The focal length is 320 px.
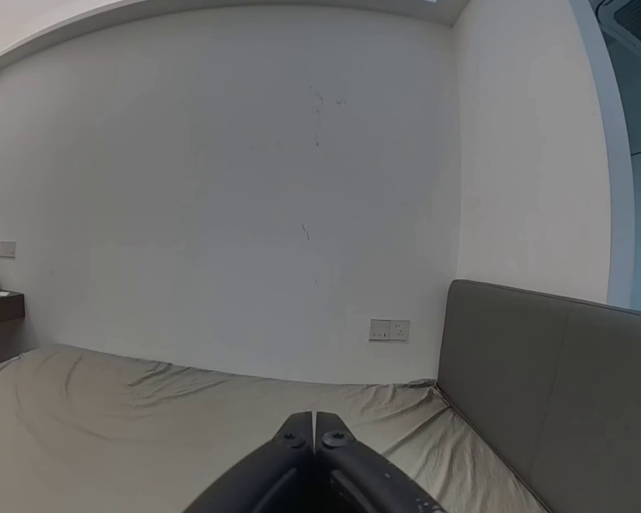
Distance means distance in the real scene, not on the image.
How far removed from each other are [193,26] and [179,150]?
0.750m

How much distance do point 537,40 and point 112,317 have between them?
2.064 m

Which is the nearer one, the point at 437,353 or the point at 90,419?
the point at 90,419

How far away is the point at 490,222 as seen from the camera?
1.099 metres

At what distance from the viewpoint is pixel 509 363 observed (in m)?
0.779

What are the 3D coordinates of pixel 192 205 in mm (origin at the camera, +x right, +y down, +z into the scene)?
(-568, -230, 1331)

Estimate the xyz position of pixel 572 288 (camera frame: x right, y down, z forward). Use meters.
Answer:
(0.637, 0.070, 0.635)

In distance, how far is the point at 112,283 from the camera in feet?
4.317

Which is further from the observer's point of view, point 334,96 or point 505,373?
point 334,96

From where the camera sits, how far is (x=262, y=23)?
1346 mm

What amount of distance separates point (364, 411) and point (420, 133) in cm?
120.6

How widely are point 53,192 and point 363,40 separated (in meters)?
1.804

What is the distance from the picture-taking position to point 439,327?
1348 mm

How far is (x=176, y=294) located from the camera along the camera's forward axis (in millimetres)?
1324

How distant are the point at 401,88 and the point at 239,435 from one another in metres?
1.562

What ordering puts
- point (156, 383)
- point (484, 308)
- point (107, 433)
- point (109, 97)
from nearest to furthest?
1. point (107, 433)
2. point (484, 308)
3. point (156, 383)
4. point (109, 97)

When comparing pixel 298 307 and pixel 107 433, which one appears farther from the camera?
pixel 298 307

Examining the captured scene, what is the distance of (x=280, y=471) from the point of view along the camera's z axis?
6.9cm

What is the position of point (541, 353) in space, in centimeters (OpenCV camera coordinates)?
(54.9, 23.0, 63.9)

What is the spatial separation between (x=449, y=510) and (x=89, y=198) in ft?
6.160

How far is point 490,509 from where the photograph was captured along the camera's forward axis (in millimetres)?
514

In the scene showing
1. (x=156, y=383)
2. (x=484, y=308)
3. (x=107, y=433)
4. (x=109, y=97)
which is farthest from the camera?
(x=109, y=97)

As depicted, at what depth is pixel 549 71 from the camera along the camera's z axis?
69.3 centimetres
